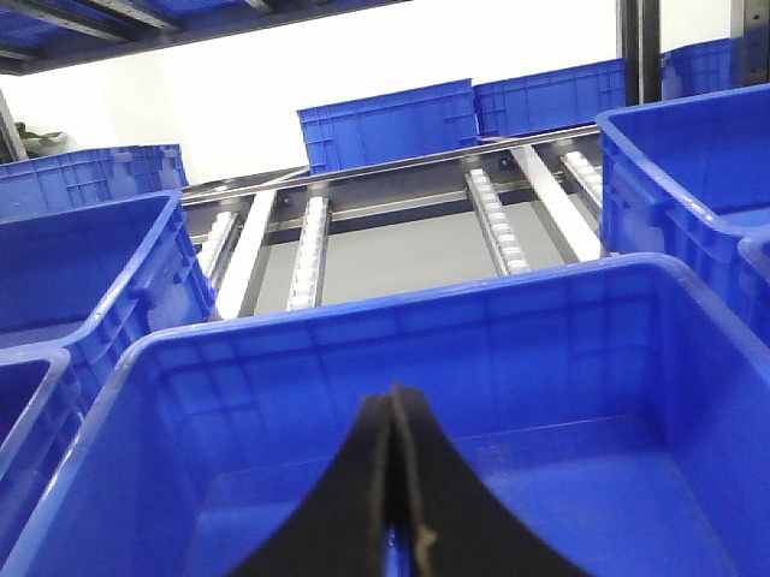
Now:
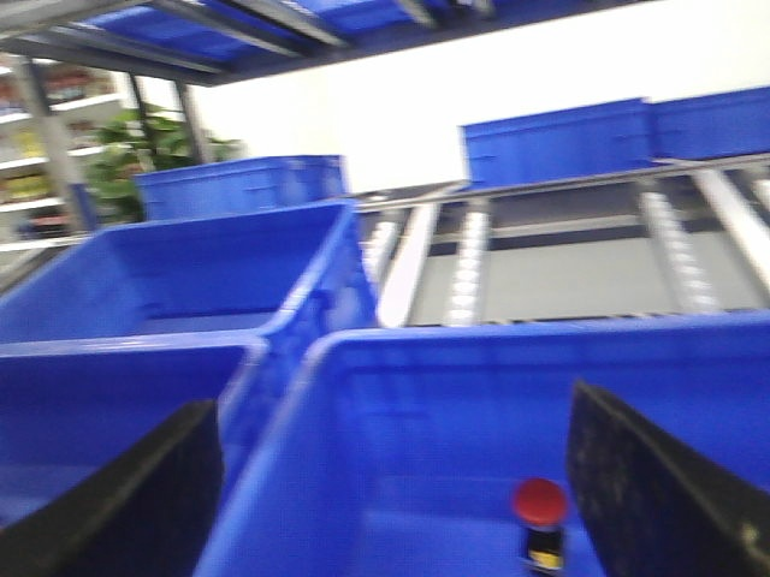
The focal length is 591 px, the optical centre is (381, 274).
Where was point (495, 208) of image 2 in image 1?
[333, 192]
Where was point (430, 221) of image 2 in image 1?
[269, 209]
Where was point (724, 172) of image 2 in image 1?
[534, 146]
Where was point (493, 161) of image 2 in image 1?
[333, 145]
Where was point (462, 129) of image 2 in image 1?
[301, 113]
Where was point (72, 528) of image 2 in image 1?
on the gripper
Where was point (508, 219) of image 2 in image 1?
[346, 202]
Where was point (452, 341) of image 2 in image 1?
[274, 328]
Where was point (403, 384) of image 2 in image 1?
[228, 377]
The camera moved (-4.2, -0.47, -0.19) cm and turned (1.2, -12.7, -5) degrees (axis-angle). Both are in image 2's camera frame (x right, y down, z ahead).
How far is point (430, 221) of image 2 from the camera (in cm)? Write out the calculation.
Same point in image 1: (269, 209)
Lens distortion: small
With the camera's turn undone = (269, 209) rotated by (-1.2, 12.7, 5) degrees = (407, 219)
Disparity in x = 407 − 430 = -23 px
Pixels from centre = 407 − 381 = 26 px
Depth = (focal length × move right − pixels from centre × move ahead) / disparity = (591 × (-4.2) − 26 × (-0.19)) / (-23) = (-2482.2 − (-4.94)) / (-23) = -2477.26 / (-23) = 107.7 cm
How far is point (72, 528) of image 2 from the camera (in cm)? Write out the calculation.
Same point in image 1: it moves with the camera, so can't triangulate
Depth ≈ 7.2 cm
